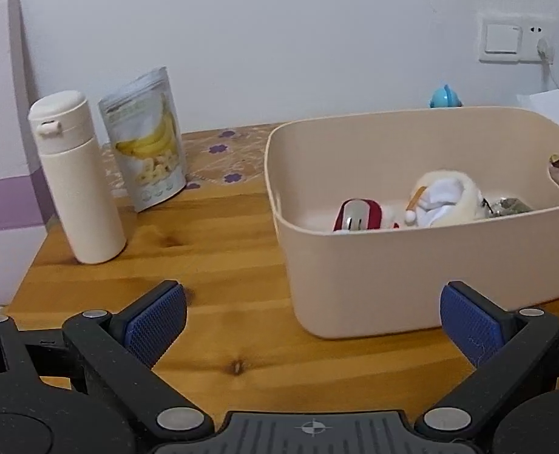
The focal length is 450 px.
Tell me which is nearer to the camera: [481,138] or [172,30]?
[481,138]

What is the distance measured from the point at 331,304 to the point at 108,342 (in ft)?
0.804

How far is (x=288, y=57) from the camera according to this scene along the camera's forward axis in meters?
0.696

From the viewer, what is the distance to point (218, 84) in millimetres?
713

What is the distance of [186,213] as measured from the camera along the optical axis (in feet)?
1.780

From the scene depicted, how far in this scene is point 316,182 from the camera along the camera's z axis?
46.6 cm

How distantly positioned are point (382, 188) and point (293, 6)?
1.185 ft

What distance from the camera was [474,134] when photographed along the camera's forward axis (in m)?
0.445

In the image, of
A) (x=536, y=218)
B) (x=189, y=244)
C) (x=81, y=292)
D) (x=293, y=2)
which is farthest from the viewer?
(x=293, y=2)

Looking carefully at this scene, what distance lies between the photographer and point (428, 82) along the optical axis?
0.733 m

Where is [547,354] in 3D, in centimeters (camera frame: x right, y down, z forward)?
(5.4, 2.8, 7.9)

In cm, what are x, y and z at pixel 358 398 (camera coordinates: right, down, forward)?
(5.5, 12.7, 31.2)

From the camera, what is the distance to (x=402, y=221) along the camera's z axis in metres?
0.476

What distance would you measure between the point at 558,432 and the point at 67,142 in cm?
42.8

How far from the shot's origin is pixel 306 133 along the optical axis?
1.448ft

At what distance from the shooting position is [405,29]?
0.678 m

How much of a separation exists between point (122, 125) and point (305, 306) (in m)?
0.320

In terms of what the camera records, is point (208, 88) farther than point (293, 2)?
Yes

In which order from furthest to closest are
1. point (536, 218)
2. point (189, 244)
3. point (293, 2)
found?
point (293, 2) > point (189, 244) > point (536, 218)

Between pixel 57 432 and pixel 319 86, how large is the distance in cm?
72.7

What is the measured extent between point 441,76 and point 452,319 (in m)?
0.703

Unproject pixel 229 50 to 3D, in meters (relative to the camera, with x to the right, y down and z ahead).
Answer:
(-0.084, -0.280, 0.684)

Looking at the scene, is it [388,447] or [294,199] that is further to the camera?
[294,199]
